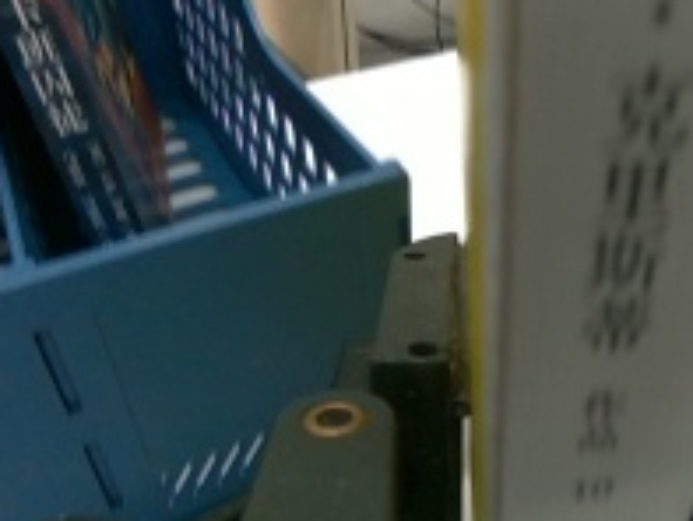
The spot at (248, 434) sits 206 millimetres from the camera.
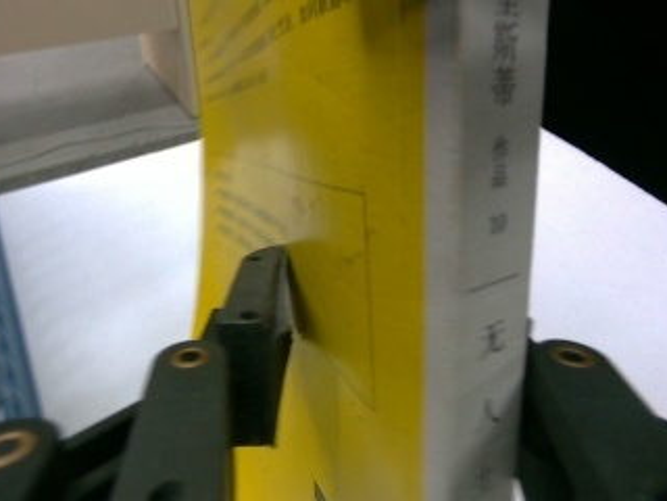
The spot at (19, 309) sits 247 millimetres from the camera.
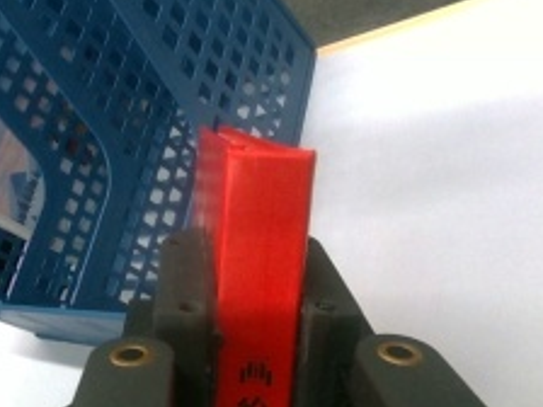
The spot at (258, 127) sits 361 millimetres from the camera.
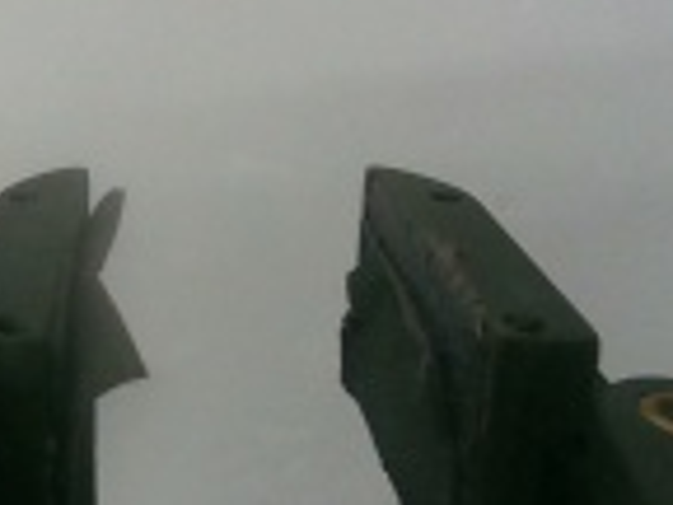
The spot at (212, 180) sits 187 millimetres from the camera.
